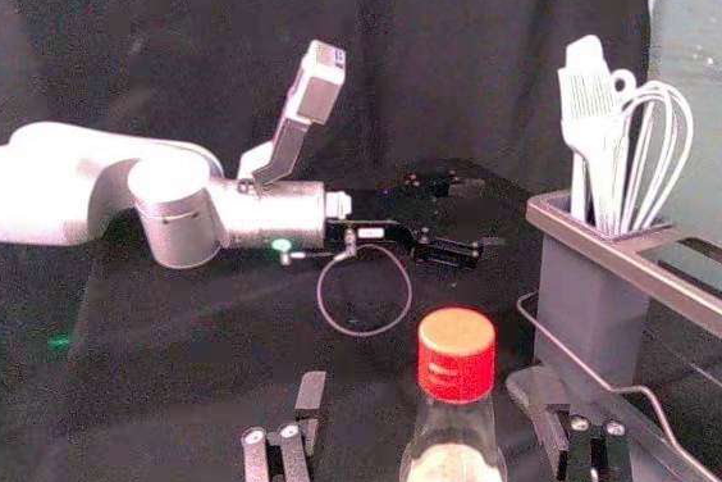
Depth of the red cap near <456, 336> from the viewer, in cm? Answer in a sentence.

From the viewpoint of this photo, the red cap near <456, 336> is 18.8 cm away.

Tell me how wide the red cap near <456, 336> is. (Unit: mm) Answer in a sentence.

The red cap near <456, 336> measures 28 mm across.

